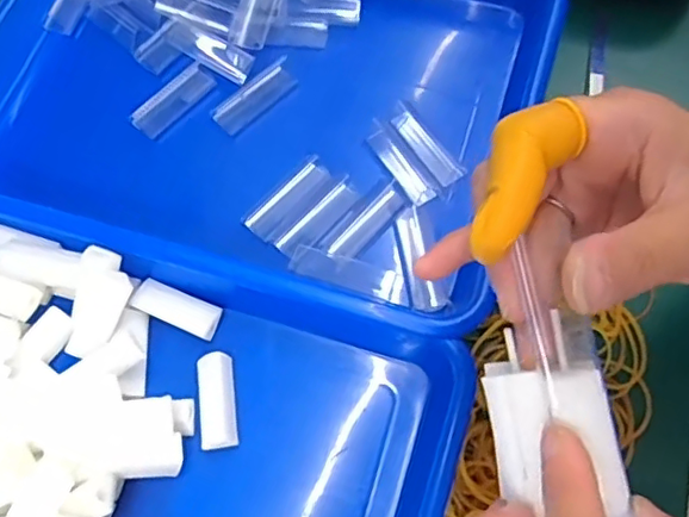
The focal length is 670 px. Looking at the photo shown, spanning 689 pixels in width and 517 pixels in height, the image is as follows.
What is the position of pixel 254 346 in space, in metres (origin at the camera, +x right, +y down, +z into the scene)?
(-0.048, 0.046, 0.354)

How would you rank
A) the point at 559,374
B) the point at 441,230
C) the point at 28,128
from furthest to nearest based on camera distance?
the point at 28,128 > the point at 441,230 > the point at 559,374

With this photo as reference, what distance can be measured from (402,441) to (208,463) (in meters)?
0.10

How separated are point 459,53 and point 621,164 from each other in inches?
9.12

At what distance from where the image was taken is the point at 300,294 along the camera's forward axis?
335 millimetres

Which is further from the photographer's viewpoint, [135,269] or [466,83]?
[466,83]

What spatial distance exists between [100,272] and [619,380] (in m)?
0.27

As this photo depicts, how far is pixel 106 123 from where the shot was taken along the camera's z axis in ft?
1.36

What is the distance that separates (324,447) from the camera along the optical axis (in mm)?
339

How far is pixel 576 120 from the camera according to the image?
207 millimetres

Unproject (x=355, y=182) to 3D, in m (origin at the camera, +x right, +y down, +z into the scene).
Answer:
(0.006, -0.043, 0.380)

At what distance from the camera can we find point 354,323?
33.6cm

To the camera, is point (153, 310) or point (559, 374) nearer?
point (559, 374)

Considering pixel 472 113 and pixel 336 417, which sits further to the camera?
pixel 472 113

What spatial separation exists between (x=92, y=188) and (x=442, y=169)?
0.667 feet

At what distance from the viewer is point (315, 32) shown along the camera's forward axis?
0.43 metres

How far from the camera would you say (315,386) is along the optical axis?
0.35 metres

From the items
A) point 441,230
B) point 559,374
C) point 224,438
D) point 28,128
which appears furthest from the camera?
point 28,128

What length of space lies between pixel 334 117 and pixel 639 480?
0.26 metres

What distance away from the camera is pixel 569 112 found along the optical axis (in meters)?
0.21

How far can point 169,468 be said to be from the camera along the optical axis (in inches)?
12.37

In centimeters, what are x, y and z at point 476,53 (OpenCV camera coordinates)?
(8.4, -13.1, 42.6)

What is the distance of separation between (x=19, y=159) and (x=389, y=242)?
228 millimetres
